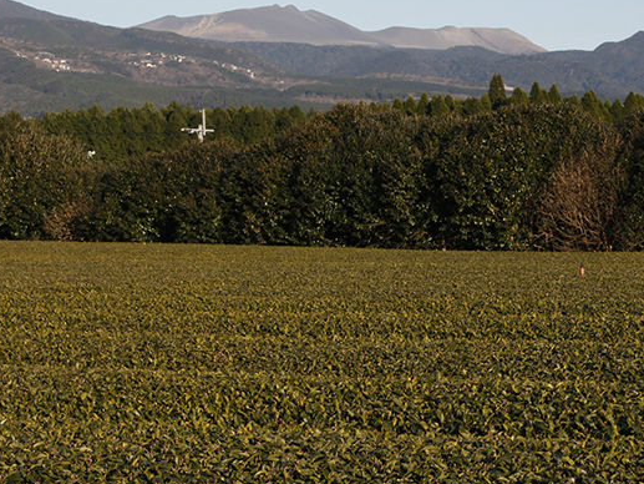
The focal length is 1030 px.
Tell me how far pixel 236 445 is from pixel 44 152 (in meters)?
50.1

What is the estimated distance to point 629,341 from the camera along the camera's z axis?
13415mm

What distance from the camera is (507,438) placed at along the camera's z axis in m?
7.56

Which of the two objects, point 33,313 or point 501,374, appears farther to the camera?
point 33,313

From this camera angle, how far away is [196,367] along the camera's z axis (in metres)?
12.6

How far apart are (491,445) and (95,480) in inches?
108

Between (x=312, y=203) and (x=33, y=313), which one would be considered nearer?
(x=33, y=313)

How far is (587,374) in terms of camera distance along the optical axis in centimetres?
1085

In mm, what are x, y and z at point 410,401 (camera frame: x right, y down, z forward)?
(834, 1501, 9646)

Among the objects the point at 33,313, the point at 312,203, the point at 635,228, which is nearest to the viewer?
the point at 33,313

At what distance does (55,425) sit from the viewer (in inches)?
356

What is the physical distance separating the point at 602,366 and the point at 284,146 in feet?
130

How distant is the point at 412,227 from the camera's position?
4483cm

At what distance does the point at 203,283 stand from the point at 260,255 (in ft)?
43.7

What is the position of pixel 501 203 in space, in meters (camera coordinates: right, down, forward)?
(7.45, -1.60, 42.38)

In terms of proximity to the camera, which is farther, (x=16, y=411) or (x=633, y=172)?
(x=633, y=172)

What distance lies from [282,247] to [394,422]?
3597 centimetres

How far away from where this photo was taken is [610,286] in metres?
22.8

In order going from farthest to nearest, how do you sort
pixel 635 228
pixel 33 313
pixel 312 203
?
pixel 312 203 → pixel 635 228 → pixel 33 313

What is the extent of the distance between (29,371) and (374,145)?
1380 inches

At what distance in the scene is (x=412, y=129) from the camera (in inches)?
1847

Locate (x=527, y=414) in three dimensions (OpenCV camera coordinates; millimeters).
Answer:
(1810, 1523, 8881)

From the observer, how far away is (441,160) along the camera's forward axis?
144 feet
